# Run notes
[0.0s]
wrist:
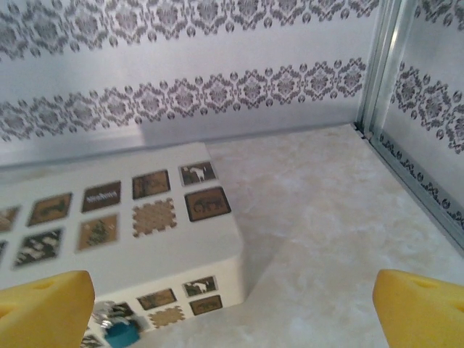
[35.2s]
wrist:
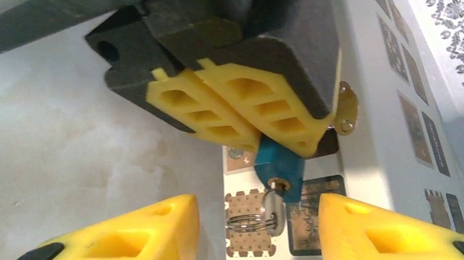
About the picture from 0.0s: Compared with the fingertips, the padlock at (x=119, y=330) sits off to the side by 96 millimetres left.
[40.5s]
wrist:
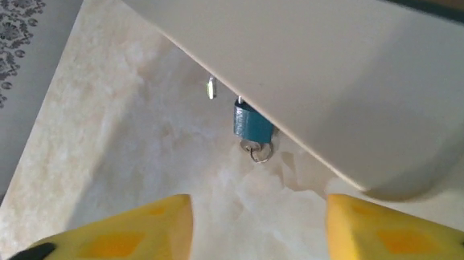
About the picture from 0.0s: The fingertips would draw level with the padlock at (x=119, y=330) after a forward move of 92 millimetres.
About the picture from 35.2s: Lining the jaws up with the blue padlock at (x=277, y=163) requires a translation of 6 millimetres right and 4 millimetres up.
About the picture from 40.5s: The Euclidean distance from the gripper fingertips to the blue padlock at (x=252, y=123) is 98 millimetres.
